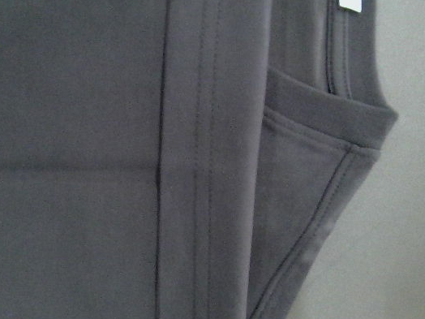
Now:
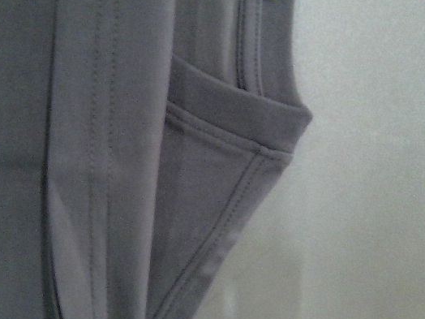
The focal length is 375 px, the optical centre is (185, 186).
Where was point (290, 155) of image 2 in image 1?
[379, 151]
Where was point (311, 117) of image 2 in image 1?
[396, 116]
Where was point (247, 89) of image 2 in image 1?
[337, 94]
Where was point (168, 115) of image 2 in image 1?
[268, 120]
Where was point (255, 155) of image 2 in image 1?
[346, 153]
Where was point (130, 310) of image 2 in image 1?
[242, 294]
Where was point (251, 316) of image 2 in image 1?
[348, 302]
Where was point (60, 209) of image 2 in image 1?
[178, 205]
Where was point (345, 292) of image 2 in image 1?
out of view
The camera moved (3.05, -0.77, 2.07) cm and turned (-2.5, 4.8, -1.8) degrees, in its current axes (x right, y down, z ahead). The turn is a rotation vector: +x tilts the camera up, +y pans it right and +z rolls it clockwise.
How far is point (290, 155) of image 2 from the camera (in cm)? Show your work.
Match in image 1: (379, 151)
Lens distortion: small
Corrected for the turn = (379, 151) rotated by (2.5, -4.8, 1.8) degrees = (343, 142)
Disparity in x = 343 - 290 = 53 px
Pixels from centre = 343 - 185 = 158 px
Depth = (focal length * move right - pixels from centre * move ahead) / disparity = (375 * 3.05 - 158 * 2.07) / 53 = (1143.75 - 327.06) / 53 = 816.69 / 53 = 15.4 cm
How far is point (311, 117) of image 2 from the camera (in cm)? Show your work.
Match in image 1: (396, 116)
Lens distortion: small
Corrected for the turn = (396, 116) rotated by (2.5, -4.8, 1.8) degrees = (360, 108)
Disparity in x = 360 - 311 = 49 px
Pixels from centre = 360 - 185 = 175 px
Depth = (focal length * move right - pixels from centre * move ahead) / disparity = (375 * 3.05 - 175 * 2.07) / 49 = (1143.75 - 362.25) / 49 = 781.5 / 49 = 15.9 cm
